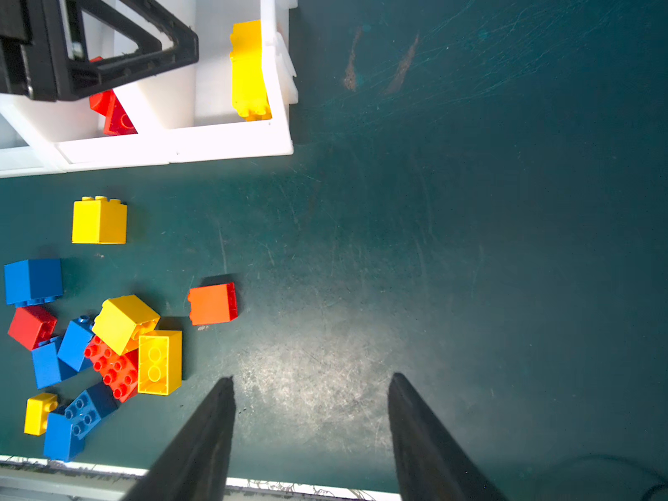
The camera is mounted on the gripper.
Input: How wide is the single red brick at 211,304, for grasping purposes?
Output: 4.2 centimeters
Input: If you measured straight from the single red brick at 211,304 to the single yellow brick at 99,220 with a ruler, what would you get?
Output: 13.4 centimeters
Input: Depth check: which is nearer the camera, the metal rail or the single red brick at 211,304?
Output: the single red brick
